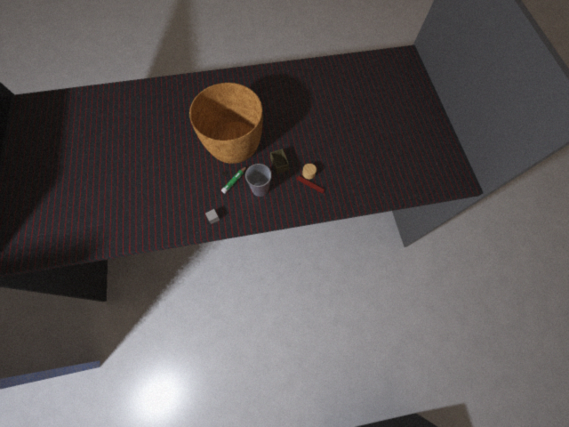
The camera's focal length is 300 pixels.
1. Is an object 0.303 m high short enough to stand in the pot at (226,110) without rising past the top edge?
no
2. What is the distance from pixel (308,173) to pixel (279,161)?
approximately 0.126 m
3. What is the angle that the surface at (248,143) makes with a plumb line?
approximately 4 deg
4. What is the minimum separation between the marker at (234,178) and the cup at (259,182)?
approximately 0.054 m
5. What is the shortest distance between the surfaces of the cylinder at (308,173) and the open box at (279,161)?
approximately 0.053 m
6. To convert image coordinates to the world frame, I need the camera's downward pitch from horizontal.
approximately 69 deg
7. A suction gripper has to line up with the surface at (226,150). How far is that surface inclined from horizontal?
approximately 85 deg
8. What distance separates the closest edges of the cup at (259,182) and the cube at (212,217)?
approximately 0.145 m
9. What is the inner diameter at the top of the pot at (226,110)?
approximately 0.235 m
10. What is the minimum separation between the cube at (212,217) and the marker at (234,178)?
approximately 0.077 m
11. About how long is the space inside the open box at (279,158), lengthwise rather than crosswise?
approximately 0.065 m
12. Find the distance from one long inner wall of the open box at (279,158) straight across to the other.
approximately 0.043 m
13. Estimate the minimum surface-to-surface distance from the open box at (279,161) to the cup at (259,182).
approximately 0.050 m
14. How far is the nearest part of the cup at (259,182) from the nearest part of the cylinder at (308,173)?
approximately 0.133 m
